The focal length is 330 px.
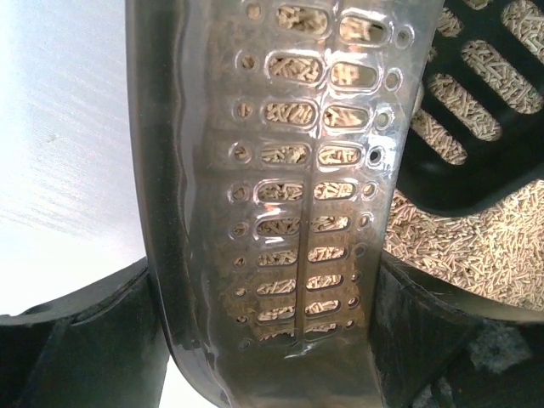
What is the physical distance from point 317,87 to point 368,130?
17 millimetres

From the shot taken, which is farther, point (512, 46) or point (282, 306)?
point (512, 46)

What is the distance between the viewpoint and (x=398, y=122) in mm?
83

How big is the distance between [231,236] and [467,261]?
0.525ft

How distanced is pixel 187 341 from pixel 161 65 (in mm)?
77

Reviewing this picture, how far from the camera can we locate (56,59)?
0.402 feet

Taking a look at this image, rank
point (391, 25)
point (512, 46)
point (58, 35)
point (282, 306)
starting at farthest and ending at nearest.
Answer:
point (512, 46), point (58, 35), point (282, 306), point (391, 25)

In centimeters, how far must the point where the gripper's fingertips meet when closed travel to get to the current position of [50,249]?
10.1

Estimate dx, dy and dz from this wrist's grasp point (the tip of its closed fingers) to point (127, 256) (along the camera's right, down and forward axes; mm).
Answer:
(-69, 7, 11)

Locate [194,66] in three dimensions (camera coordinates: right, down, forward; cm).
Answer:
(-1.7, -2.9, 6.8)

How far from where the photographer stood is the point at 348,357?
0.344ft

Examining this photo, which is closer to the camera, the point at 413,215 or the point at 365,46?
the point at 365,46

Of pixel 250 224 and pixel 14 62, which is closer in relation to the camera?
pixel 250 224

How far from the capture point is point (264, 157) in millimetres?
77

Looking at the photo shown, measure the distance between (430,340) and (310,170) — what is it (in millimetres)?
48

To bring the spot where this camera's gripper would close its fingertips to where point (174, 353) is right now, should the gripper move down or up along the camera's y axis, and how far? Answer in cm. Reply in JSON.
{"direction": "down", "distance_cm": 2.9}

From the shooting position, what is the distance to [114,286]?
0.091 m

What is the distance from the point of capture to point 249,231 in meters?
0.084

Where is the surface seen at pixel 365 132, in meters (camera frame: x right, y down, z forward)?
(0.022, -0.018, 0.081)

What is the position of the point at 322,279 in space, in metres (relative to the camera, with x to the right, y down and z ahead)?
(0.014, 0.021, 0.095)

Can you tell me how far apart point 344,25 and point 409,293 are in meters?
0.068

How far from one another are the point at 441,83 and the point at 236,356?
143 millimetres

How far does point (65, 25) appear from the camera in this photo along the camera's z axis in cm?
11.9

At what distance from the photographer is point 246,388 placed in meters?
0.101

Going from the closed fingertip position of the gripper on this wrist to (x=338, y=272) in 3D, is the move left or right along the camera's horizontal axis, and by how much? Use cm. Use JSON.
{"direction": "right", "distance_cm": 2.1}

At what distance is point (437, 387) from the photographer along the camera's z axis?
75 millimetres

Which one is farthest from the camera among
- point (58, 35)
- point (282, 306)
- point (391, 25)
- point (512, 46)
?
point (512, 46)
